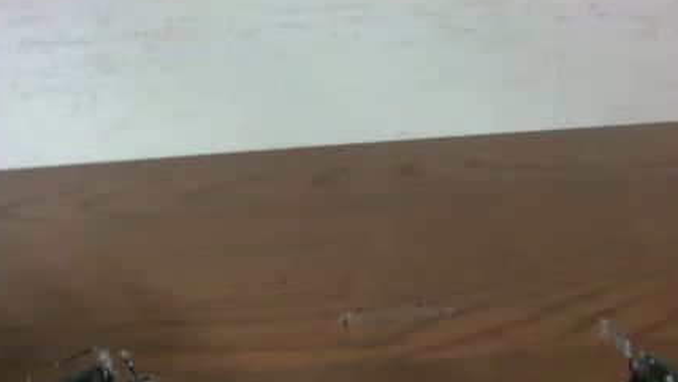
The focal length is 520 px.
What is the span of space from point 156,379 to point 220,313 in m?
0.066

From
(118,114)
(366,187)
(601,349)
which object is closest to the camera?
(601,349)

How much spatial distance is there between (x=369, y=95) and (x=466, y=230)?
0.739 ft

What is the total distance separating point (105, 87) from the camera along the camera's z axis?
23.03 inches

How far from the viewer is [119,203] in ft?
1.739

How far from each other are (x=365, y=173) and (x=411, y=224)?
11.2 centimetres

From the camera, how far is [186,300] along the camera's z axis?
0.386 metres

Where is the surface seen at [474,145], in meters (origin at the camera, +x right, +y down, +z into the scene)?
(0.160, -0.054, 0.606)

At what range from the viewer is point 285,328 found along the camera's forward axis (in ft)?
1.153

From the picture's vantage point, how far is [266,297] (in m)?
0.383

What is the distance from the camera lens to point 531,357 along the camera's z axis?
31.2 cm

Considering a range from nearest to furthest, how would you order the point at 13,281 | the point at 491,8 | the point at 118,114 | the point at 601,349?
the point at 601,349 < the point at 13,281 < the point at 491,8 < the point at 118,114

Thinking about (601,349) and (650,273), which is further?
(650,273)

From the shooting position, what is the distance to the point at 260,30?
1.850 ft

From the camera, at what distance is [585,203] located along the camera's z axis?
1.550 feet

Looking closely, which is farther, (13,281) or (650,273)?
(13,281)

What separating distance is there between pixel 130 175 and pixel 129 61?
124 mm

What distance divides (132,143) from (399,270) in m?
0.379

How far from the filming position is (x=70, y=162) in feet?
2.047

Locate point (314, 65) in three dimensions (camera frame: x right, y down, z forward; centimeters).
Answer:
(-2.7, -13.8, 58.2)

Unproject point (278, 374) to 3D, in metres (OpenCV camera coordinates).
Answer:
(-0.038, 0.115, 0.316)

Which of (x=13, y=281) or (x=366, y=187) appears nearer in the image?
(x=13, y=281)

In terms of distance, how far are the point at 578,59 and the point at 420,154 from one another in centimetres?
21.3
